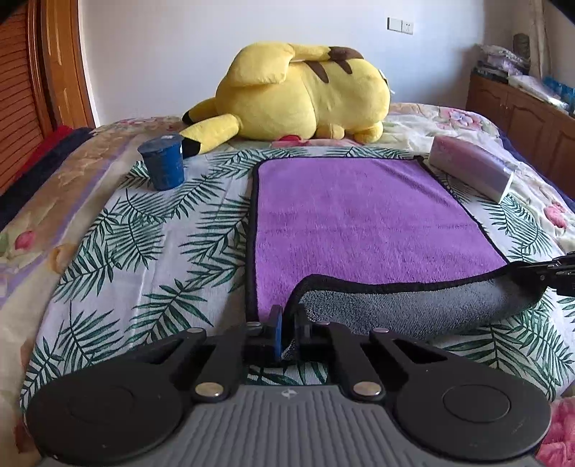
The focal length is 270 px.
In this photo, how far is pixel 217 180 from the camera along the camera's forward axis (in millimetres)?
339

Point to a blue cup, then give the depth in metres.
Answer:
(164, 162), 0.298 metres

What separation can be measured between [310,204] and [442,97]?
1.636m

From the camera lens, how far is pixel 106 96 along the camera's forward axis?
1.113 metres

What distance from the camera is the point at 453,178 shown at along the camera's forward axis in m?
0.370

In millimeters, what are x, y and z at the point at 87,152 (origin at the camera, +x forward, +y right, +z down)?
(434, -446, -213)

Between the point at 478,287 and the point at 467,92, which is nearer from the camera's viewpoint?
the point at 478,287

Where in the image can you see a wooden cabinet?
(528, 111)

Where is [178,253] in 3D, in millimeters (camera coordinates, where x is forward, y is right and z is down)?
(235, -104, 4)

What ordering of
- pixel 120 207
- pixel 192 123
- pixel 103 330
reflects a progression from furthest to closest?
1. pixel 192 123
2. pixel 120 207
3. pixel 103 330

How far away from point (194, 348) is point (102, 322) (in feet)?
0.518

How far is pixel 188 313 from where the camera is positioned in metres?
0.181

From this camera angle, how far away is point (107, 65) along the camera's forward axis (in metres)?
0.984

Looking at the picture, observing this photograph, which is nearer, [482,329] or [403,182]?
[482,329]

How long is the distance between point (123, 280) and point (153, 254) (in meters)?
0.040

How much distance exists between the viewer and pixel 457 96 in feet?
4.147

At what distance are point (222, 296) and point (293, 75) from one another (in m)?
0.443

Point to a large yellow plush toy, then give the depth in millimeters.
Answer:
(302, 97), 450 millimeters

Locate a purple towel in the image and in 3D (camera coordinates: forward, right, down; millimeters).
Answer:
(359, 216), at (273, 73, -34)

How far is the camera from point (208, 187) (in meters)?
0.327

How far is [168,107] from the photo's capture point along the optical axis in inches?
49.38
